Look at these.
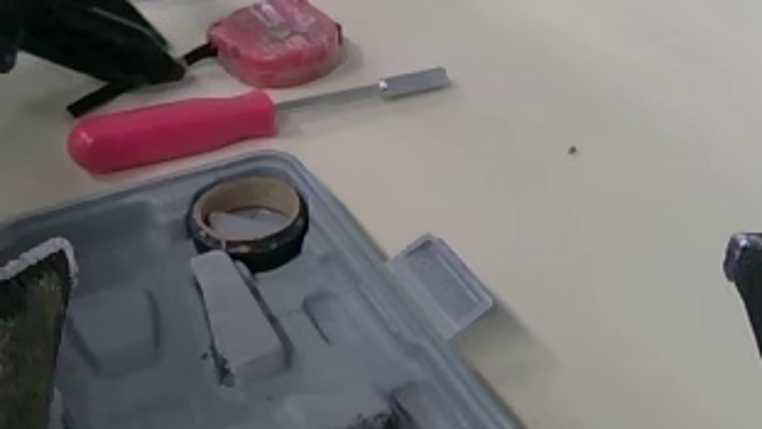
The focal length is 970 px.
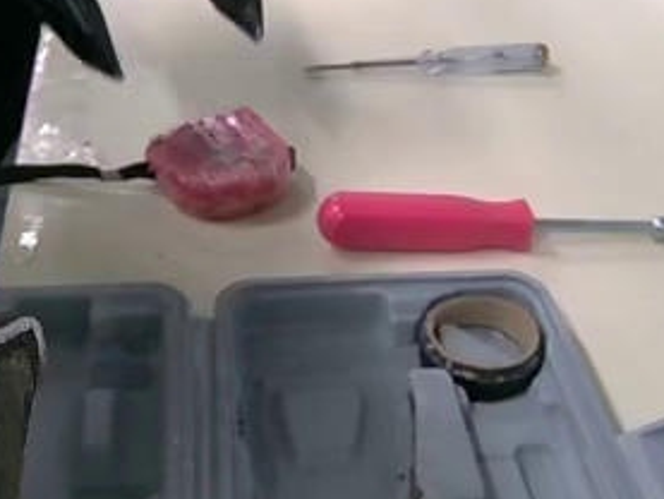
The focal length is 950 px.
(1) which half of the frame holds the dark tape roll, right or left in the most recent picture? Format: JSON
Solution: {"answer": "right"}
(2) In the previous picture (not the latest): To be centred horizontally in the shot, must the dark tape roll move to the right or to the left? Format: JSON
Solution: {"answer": "right"}
